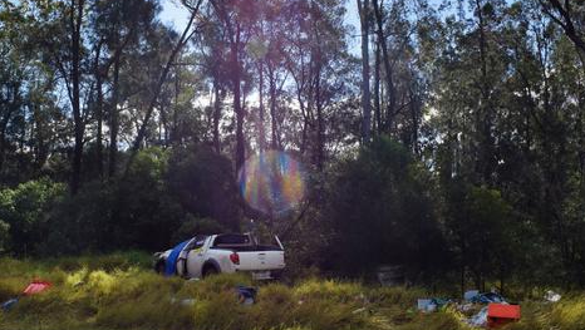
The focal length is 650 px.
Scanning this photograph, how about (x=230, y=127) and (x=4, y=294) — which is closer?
(x=4, y=294)

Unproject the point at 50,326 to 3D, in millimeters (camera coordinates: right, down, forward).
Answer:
(-3837, 2573, 10460)

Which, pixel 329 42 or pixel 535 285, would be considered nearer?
pixel 535 285

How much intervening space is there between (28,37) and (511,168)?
26.9m

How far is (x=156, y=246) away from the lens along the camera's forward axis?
27176mm

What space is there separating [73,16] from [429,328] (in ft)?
104

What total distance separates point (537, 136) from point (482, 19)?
23.1 ft

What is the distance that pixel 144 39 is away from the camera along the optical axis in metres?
38.3

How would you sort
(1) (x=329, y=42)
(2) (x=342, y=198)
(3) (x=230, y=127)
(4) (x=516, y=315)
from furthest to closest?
(3) (x=230, y=127), (1) (x=329, y=42), (2) (x=342, y=198), (4) (x=516, y=315)

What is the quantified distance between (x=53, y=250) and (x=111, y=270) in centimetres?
881

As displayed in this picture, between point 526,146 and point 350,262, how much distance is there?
61.2 ft

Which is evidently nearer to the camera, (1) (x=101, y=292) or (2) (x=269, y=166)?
(1) (x=101, y=292)

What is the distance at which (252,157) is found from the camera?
43947mm

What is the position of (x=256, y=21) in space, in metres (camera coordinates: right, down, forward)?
(-1.90, -7.62, 34.96)

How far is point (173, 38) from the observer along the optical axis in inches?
1559

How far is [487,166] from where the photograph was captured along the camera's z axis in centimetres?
3351

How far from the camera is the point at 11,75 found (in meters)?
50.7

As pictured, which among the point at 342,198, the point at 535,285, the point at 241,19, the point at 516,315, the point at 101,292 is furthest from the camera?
the point at 241,19

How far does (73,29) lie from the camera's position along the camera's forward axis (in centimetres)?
3592

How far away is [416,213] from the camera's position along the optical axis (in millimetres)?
18761

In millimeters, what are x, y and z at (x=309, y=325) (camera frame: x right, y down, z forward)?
(259, 2440, 9913)

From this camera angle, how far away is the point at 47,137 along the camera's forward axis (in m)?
56.4

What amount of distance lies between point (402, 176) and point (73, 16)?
23.5 m
